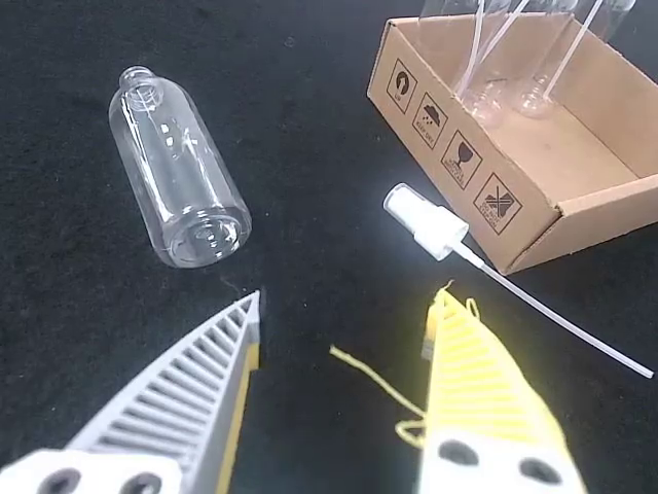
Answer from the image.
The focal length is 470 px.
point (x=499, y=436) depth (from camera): 82 mm
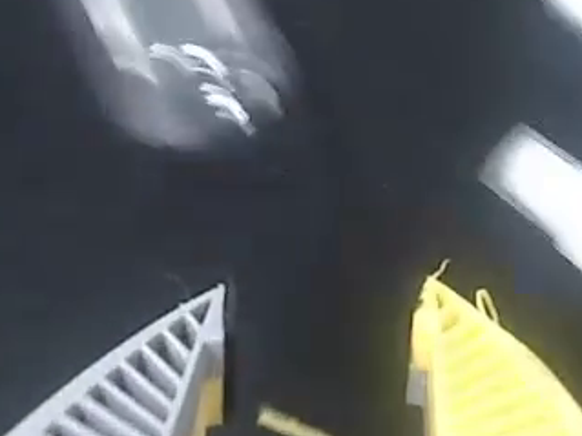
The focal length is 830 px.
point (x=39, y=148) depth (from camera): 224 mm
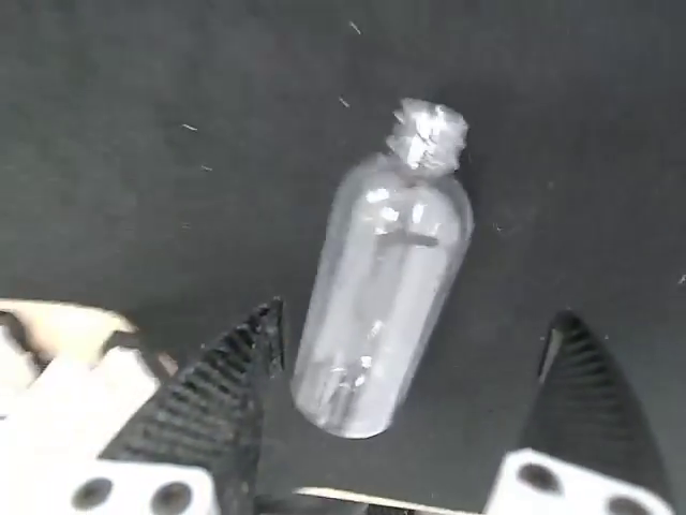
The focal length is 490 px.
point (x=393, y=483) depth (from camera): 244 mm
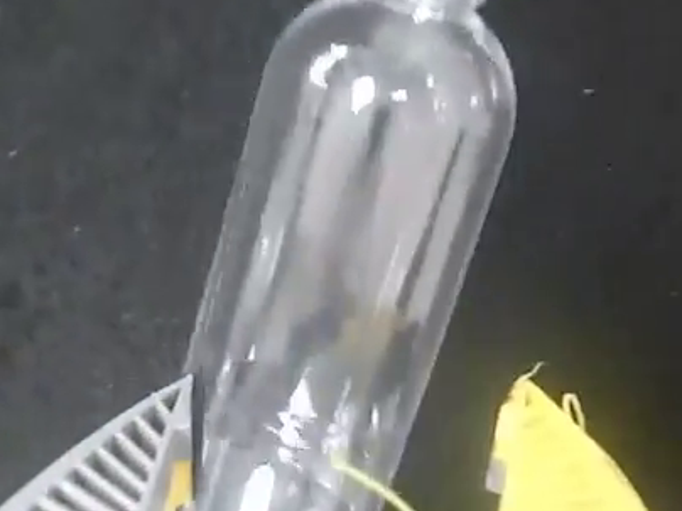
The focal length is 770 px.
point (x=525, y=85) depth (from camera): 154 mm
